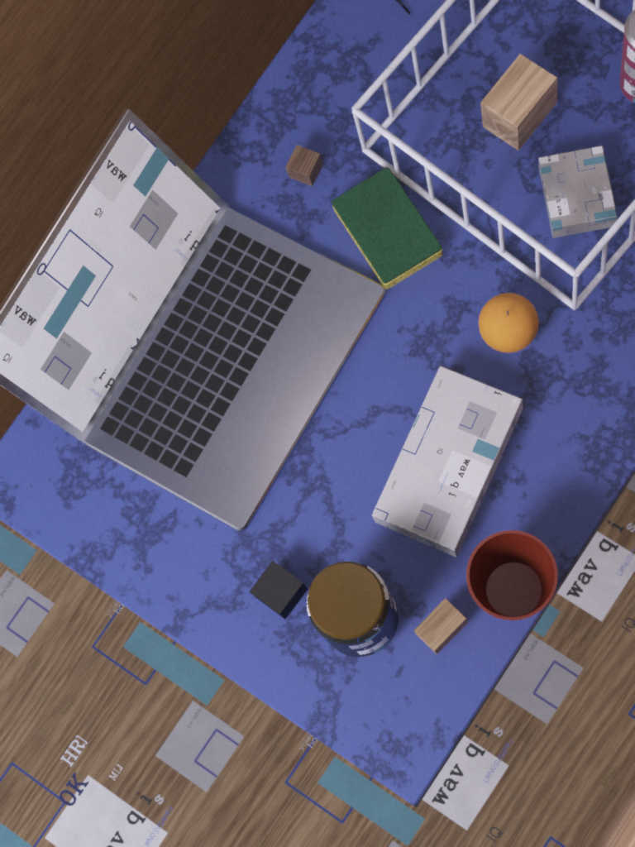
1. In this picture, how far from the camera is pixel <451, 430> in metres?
1.78
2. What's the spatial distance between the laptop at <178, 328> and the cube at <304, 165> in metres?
0.23
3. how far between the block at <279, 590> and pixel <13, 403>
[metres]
0.87
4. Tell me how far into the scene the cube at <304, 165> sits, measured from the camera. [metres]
1.88
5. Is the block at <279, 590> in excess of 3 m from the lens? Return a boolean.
false
